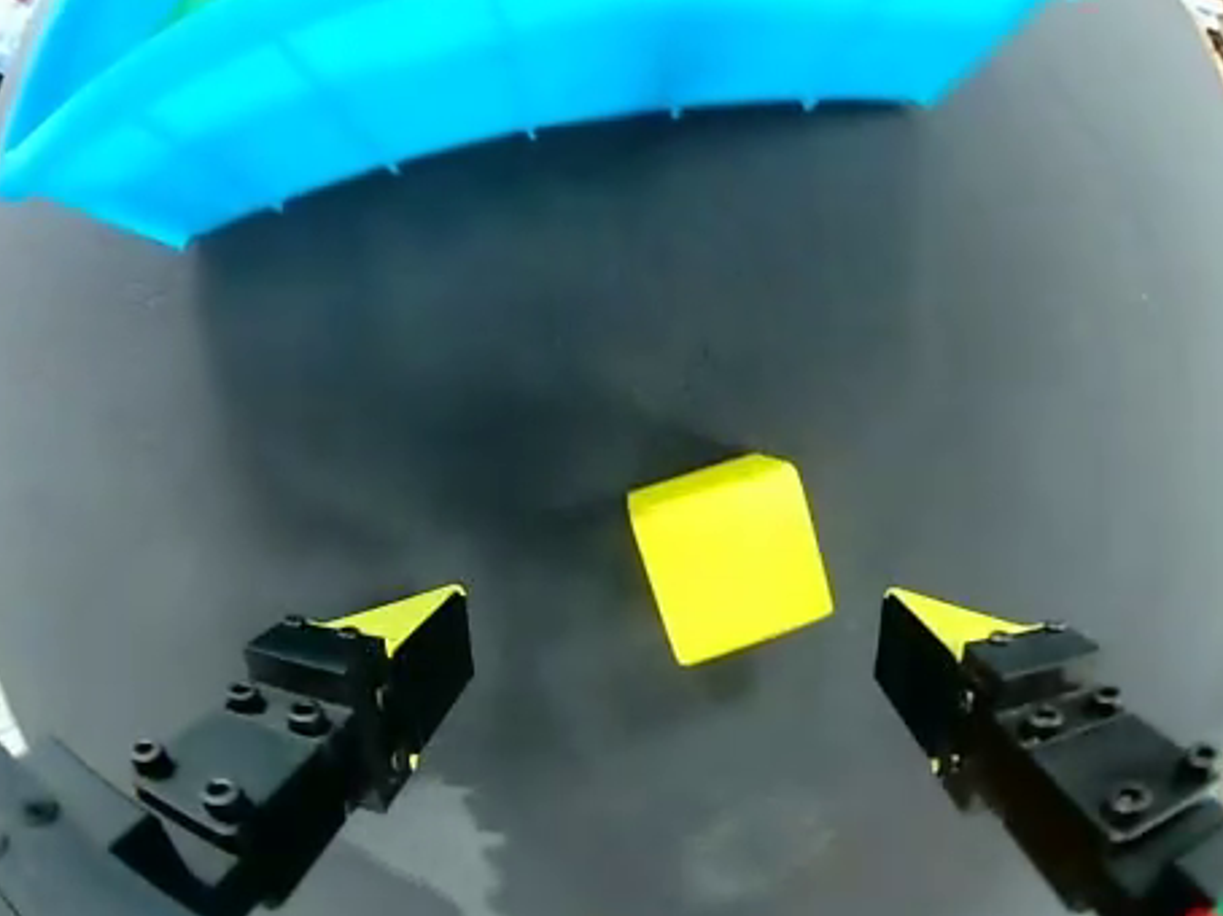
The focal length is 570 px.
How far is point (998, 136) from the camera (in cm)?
14.1
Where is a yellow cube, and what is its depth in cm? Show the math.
Location: (728, 542)
Endpoints: (650, 582), (811, 528)
Span in pixels = √((811 - 650)² + (582 - 528)²) = 170 px
True span ≈ 3.0 cm
Depth = focal length · true span / span in pixels = 570 · 3.0 / 170 = 10.1 cm
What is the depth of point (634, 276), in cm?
12.7
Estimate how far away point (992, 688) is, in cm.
6.1
